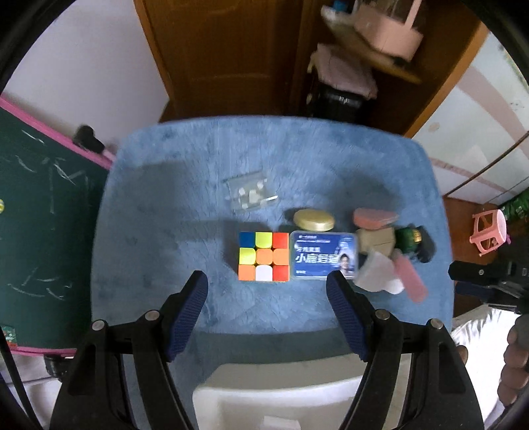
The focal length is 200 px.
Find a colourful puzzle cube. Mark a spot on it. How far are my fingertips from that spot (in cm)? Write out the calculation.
Where the fingertips would meet: pixel (265, 274), depth ≈ 13.1 cm
Colourful puzzle cube: pixel (263, 251), depth ≈ 20.7 cm
Ahead = object depth - fingertip depth = 20.7 - 13.1 = 7.6 cm
Right of the fingertips ≈ -0.2 cm
Down from the fingertips ≈ -0.4 cm
Straight-line distance = √(ahead² + right² + down²) = √(7.6² + (-0.2)² + (-0.4)²) = 7.6 cm
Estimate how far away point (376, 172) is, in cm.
29.3
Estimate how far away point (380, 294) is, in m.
0.240
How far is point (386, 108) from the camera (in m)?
0.626
